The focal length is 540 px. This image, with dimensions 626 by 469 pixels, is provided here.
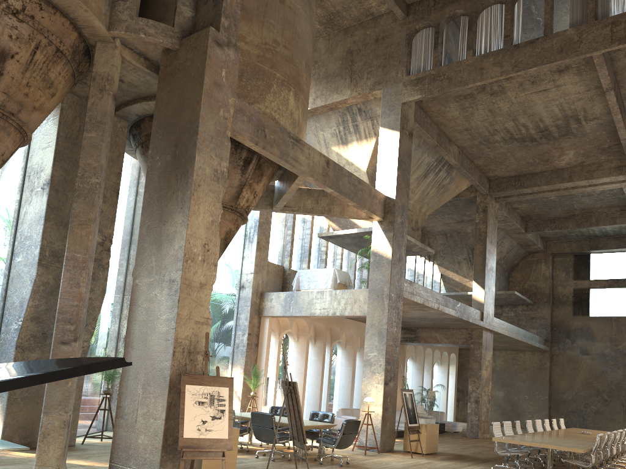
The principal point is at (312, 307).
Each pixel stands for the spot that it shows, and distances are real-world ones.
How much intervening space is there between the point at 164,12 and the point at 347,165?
7.42 meters

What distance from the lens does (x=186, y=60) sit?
25.9ft

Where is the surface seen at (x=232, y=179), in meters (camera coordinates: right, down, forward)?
(-1.59, -2.53, 10.66)

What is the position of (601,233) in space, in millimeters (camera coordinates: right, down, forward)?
(13399, -3420, 24974)

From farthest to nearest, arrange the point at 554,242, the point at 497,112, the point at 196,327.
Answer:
1. the point at 554,242
2. the point at 497,112
3. the point at 196,327

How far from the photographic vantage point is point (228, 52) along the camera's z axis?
796 centimetres

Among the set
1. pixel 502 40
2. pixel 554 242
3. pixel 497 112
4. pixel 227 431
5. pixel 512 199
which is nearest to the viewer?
pixel 227 431

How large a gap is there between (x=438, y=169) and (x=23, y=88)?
44.2 ft

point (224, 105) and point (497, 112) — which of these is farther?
point (497, 112)

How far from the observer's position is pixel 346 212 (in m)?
13.5

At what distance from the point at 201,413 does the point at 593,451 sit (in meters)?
7.34

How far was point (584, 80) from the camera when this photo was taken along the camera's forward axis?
43.2 ft

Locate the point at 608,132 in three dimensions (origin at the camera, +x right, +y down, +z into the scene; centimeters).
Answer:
(856, -507, 1556)

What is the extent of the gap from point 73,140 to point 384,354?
8034 mm

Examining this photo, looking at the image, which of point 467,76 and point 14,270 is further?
point 467,76

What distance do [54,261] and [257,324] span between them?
24.2 ft

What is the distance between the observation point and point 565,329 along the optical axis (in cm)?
2624

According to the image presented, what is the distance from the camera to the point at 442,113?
1530 centimetres

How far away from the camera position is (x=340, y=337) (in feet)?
62.6

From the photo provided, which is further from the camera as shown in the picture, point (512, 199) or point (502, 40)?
point (512, 199)

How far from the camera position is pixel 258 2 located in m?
10.2

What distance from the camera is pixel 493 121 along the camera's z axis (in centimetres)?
1552

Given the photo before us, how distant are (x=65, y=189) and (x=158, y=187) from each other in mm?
2800
